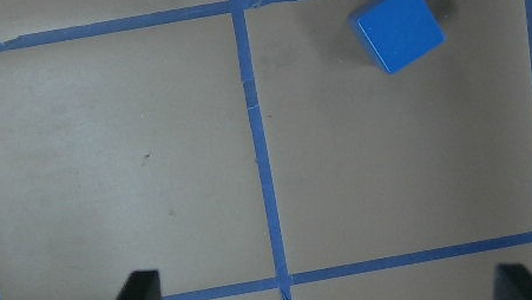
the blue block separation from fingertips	26.5 centimeters.
